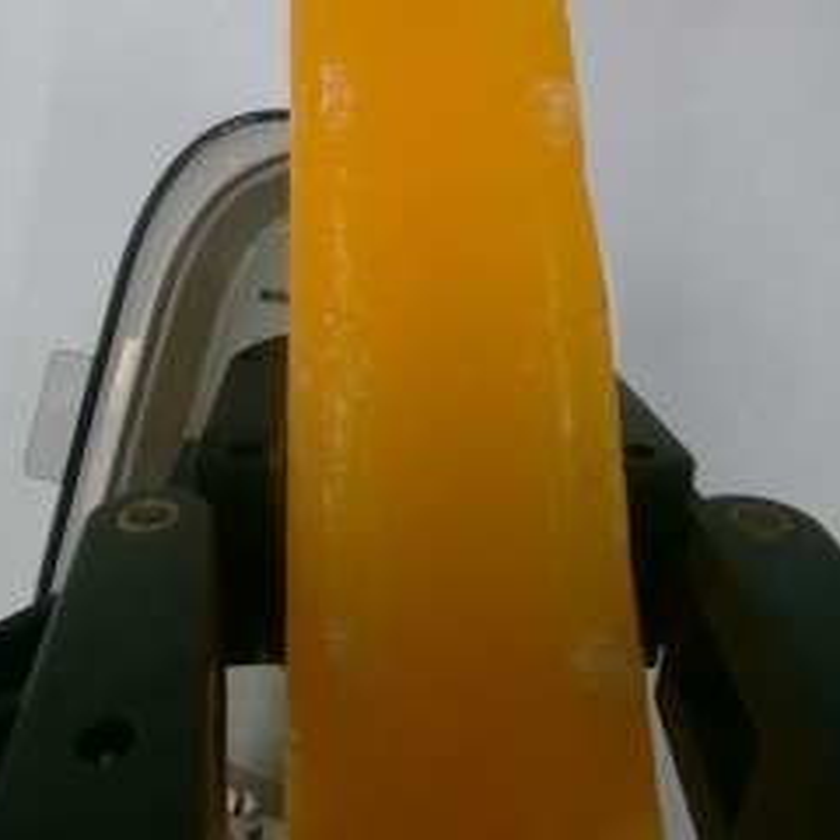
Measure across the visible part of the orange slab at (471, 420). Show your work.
Real size ≈ 3.3 cm
Edges: (288, 420), (617, 420)
Size in pixels = 617 − 288 = 329 px
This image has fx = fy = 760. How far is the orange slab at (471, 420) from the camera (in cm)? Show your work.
Depth = focal length × real size ÷ size in pixels = 760 × 3.3 ÷ 329 = 7.6 cm
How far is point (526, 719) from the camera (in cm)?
6.9
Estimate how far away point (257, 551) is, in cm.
8.3
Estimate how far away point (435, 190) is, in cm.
8.0
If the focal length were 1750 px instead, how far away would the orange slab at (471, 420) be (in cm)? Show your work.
Depth = focal length × real size ÷ size in pixels = 1750 × 3.3 ÷ 329 = 17.6 cm
